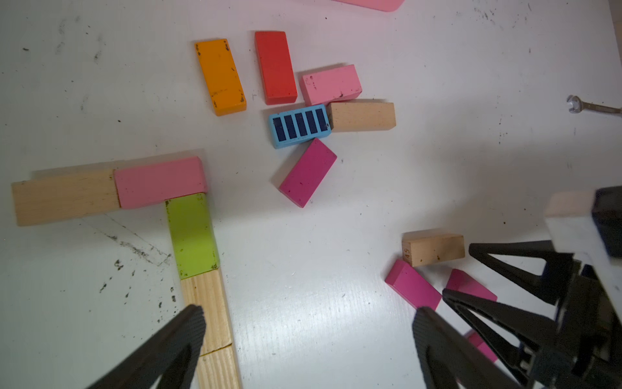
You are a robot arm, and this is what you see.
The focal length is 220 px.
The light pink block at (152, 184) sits 15 centimeters from the gripper's fingertips.
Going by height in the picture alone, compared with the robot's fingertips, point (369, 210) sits higher.
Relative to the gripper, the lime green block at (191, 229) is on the left.
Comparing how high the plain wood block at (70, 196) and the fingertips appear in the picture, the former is higher.
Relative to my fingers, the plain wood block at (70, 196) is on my left.
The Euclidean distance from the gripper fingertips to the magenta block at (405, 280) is 17 centimeters.
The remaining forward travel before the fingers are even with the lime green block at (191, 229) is 8 centimeters.
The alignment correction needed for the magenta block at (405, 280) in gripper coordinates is 10 centimeters to the right and 9 centimeters down.
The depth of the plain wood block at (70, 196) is 16 centimeters.
